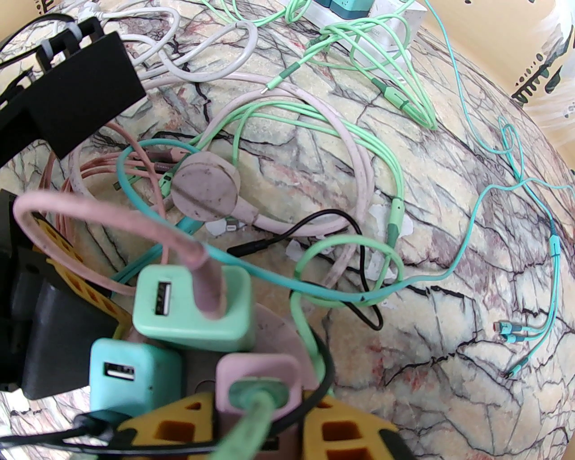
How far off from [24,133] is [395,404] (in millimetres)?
244

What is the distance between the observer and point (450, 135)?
237 mm

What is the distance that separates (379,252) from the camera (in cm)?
18.9

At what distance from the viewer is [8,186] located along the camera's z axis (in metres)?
0.182

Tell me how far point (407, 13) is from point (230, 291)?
268 mm

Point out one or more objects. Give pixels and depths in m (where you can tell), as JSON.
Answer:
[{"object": "flat round pink cord plug", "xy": [204, 188]}, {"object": "light green adapter", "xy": [193, 310], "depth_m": 0.091}, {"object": "round pink socket", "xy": [276, 330], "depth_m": 0.108}, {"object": "teal adapter", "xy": [134, 373], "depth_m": 0.086}]

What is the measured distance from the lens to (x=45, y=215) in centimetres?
17.4

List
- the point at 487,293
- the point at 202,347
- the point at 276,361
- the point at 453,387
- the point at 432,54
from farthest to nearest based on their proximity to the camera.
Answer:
1. the point at 432,54
2. the point at 487,293
3. the point at 453,387
4. the point at 202,347
5. the point at 276,361

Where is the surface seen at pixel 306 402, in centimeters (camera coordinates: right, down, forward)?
(1.3, 4.5, 7.1)

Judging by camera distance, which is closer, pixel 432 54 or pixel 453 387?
pixel 453 387

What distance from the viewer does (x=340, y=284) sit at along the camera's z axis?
0.180 m

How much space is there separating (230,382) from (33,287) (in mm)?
71

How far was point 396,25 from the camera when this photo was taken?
19.3 cm

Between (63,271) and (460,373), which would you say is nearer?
(63,271)

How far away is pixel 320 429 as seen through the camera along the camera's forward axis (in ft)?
0.202

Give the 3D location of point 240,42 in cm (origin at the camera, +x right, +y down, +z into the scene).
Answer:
(-1.8, -18.7, 25.1)

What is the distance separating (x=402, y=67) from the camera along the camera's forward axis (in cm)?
23.9

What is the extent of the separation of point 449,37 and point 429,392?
0.506 meters
